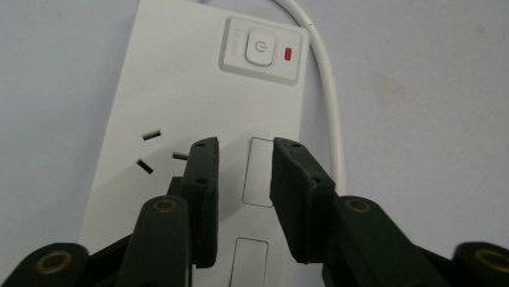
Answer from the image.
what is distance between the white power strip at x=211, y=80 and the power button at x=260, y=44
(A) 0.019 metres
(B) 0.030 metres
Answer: B
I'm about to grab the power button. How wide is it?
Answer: 0.014 metres.
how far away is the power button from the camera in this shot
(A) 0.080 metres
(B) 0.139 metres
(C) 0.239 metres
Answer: B
